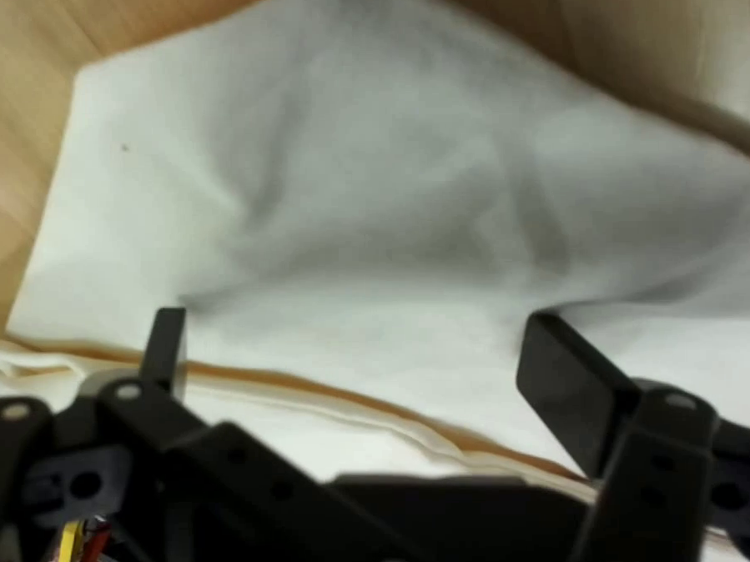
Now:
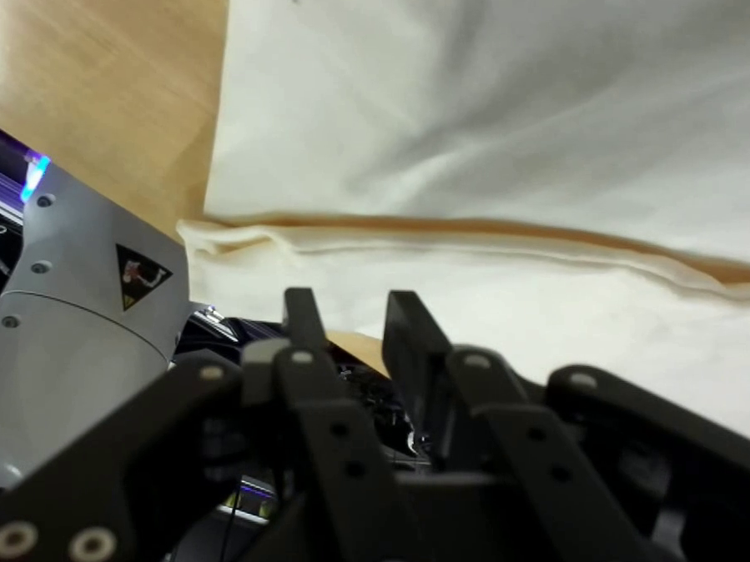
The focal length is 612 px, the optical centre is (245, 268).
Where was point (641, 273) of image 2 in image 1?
[402, 436]
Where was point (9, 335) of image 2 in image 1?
out of view
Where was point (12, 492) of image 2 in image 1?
on the gripper
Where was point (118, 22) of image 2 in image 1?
out of view
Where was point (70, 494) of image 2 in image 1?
on the gripper
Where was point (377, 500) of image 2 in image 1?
on the gripper
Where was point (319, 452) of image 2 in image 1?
on the gripper
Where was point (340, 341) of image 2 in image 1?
hidden
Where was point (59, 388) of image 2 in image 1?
out of view
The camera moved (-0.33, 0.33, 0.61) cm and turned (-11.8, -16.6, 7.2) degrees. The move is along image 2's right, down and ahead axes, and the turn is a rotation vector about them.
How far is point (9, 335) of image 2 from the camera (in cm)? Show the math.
Match in image 1: out of view, so can't triangulate
Depth by eye ~ 34.3 cm
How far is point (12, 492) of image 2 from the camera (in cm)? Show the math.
Match in image 1: it moves with the camera, so can't triangulate
Depth by eye ~ 8.8 cm
